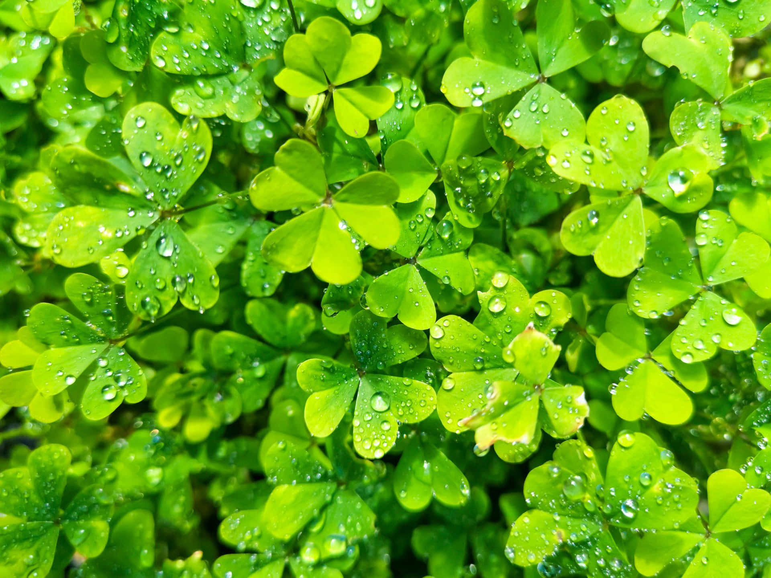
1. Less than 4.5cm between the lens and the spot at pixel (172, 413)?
no
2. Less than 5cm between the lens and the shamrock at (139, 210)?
no
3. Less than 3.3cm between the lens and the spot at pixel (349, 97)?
no
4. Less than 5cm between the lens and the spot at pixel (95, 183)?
no
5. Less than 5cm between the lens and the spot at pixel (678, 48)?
no
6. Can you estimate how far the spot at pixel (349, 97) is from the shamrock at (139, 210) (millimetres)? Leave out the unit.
31
